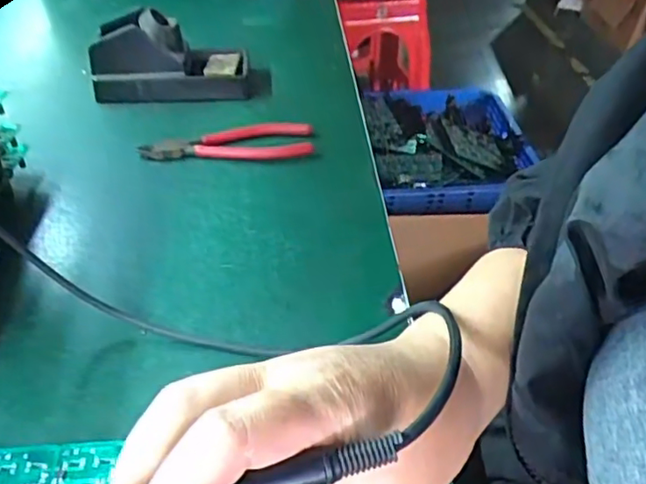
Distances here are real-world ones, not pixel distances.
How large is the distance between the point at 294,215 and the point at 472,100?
1.193m

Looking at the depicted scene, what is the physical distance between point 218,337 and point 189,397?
17.2 cm

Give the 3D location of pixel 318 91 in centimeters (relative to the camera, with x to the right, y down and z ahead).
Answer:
(-0.4, -15.5, 61.5)

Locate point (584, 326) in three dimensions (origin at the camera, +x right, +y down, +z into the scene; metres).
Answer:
(0.099, 0.032, 0.225)

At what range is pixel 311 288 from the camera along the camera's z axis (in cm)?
42.2

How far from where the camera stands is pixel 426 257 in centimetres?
119.6

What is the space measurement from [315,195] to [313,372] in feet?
0.921

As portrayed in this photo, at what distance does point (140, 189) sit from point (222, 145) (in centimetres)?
8.1

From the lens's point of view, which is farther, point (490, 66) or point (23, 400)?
point (490, 66)

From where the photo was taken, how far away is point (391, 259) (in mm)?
444

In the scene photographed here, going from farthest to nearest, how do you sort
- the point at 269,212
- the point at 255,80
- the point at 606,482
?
the point at 255,80
the point at 269,212
the point at 606,482

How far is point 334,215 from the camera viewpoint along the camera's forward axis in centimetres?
48.1

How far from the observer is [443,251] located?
47.02 inches

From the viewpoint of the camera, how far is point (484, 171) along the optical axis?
130.6 cm

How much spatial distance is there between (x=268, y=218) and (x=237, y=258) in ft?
0.156

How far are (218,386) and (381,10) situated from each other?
148.0 centimetres

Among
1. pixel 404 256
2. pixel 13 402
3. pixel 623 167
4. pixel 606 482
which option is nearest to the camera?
pixel 623 167

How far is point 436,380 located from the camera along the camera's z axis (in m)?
0.240

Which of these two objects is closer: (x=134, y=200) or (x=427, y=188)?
(x=134, y=200)

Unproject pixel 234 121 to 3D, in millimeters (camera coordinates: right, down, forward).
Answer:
(-88, -120, 598)

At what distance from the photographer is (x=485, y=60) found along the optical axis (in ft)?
8.903

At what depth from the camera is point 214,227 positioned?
0.460m

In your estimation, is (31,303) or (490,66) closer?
(31,303)
